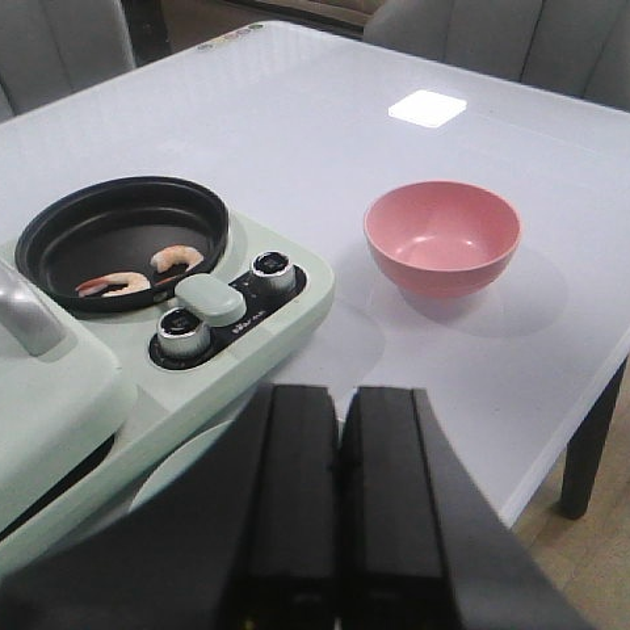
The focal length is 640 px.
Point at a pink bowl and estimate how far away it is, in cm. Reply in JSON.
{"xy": [442, 236], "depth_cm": 60.7}
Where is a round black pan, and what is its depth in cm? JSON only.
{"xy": [108, 229], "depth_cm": 57.5}
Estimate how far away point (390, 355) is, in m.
0.518
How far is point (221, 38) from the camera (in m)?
1.076
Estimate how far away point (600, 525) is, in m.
1.269
